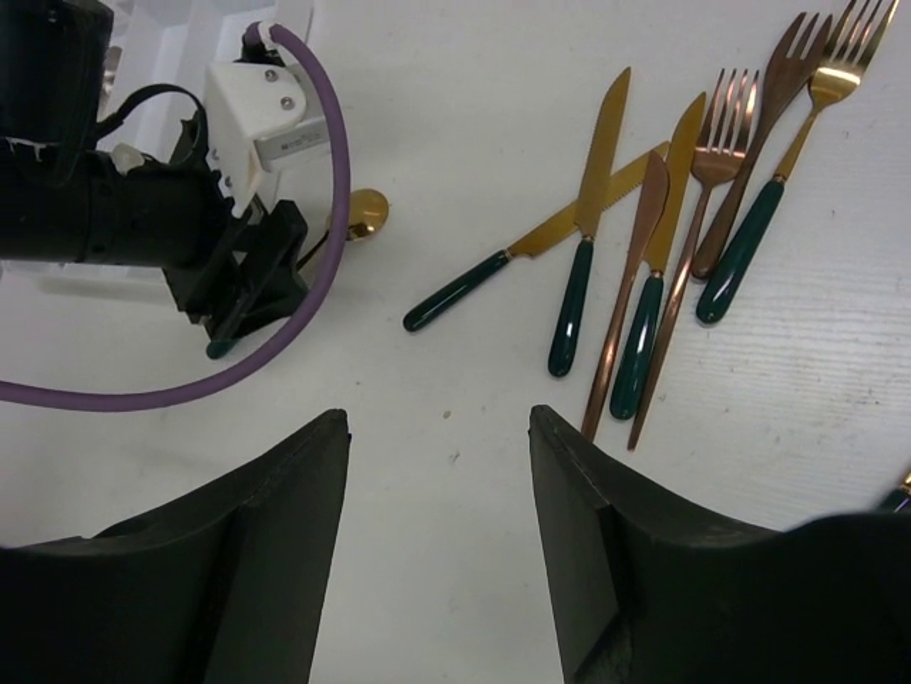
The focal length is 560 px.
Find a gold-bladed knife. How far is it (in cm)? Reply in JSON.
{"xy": [595, 178], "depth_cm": 34.3}
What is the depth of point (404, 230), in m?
0.392
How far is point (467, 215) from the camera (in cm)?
37.5
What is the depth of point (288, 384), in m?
0.407
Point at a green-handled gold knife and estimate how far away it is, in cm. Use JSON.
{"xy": [636, 355], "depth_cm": 30.9}
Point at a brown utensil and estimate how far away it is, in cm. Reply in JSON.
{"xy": [792, 64], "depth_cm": 30.8}
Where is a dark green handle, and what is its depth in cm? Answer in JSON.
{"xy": [726, 281], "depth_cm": 29.8}
